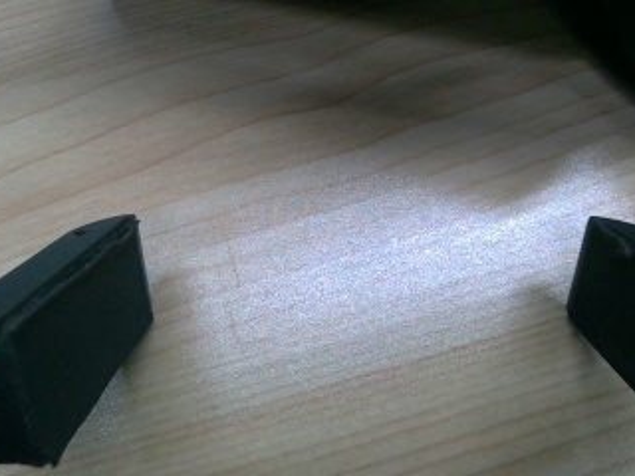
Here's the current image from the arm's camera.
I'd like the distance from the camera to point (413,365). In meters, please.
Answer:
The distance between the camera and point (413,365) comes out to 0.09 metres.
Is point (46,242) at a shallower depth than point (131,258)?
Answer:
no
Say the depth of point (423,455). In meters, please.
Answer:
The z-distance from the camera to point (423,455) is 0.09 metres.
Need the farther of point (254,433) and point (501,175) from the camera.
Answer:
For point (254,433) versus point (501,175), the deeper object is point (501,175).
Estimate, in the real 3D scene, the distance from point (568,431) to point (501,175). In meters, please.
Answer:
The straight-line distance between point (568,431) and point (501,175) is 0.06 metres.
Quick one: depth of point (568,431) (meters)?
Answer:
Point (568,431) sits 0.09 metres from the camera.
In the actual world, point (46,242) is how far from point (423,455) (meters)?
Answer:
distance from point (46,242) to point (423,455) is roughly 0.10 metres
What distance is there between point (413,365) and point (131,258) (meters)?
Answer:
In the real scene, point (413,365) and point (131,258) are separated by 0.06 metres, point to point.
